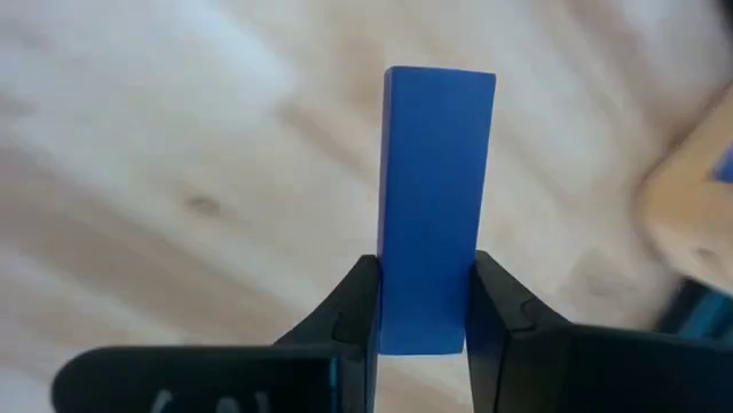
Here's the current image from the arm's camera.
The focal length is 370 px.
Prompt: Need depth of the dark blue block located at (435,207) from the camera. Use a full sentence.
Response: The distance between the lens and the dark blue block located at (435,207) is 9.0 centimetres.

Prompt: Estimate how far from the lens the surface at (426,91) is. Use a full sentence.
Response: Relative to the camera, the surface at (426,91) sits at a depth of 8.5 centimetres.

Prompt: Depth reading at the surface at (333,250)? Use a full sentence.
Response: In camera coordinates, the surface at (333,250) has a depth of 19.0 centimetres.

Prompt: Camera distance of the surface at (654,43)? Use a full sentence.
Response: From the viewpoint of this photo, the surface at (654,43) is 24.0 centimetres away.

